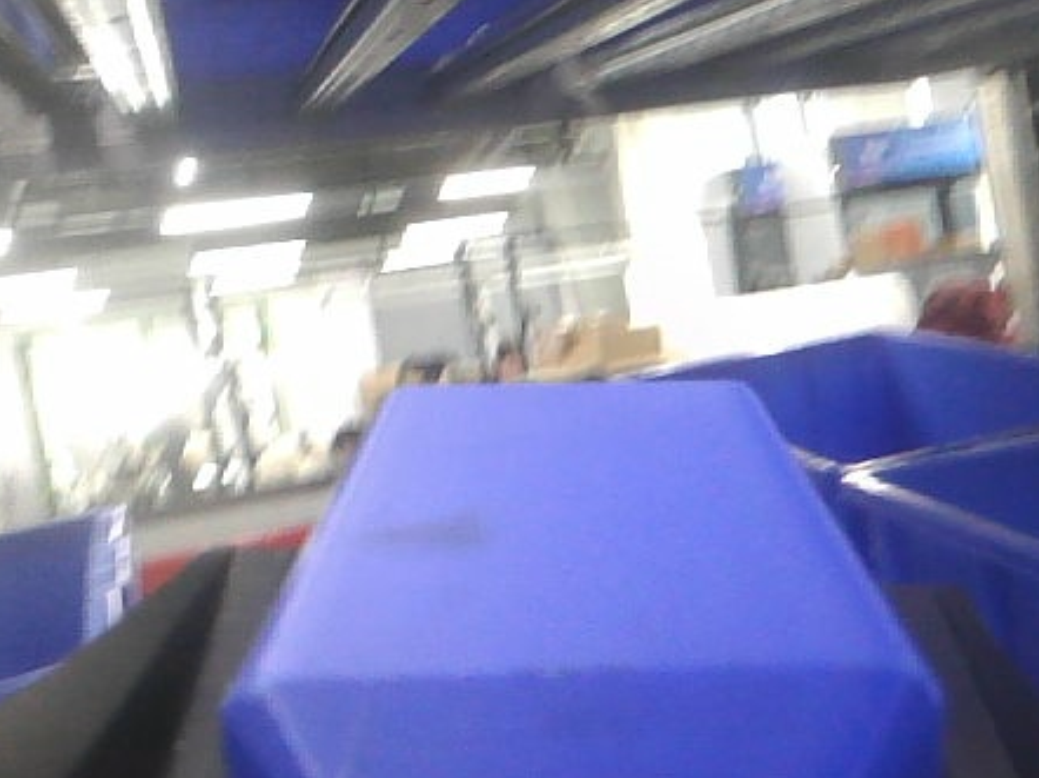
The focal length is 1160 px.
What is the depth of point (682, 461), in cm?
10.4
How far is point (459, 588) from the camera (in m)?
0.084
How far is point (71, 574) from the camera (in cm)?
87.3
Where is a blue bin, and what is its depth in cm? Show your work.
Position in the image: (584, 708)
Edges: (229, 698), (936, 698)
Apparent size = 936 - 229 = 707 px
Actual size ~ 4.4 cm
Distance from the camera = focal length * actual size / apparent size = 1160 * 4.4 / 707 = 7.2 cm
